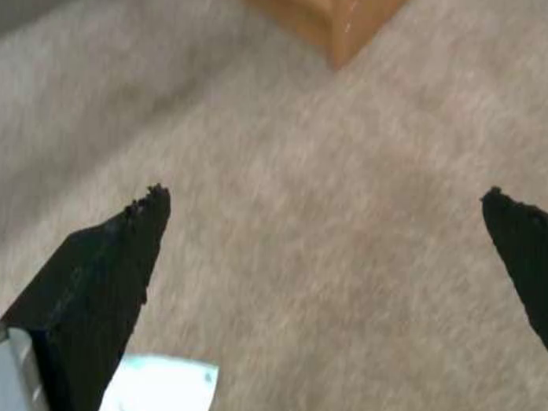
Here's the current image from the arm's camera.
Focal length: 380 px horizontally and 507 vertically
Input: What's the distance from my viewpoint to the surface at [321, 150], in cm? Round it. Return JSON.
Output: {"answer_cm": 48}
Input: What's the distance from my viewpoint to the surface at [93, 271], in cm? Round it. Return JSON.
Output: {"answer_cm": 9}
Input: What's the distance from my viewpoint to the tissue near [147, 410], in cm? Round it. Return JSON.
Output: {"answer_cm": 33}
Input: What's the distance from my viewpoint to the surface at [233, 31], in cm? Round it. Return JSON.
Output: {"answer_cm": 62}
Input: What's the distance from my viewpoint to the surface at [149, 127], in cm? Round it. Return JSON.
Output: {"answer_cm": 53}
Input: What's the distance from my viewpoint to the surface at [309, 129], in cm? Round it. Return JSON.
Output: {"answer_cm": 50}
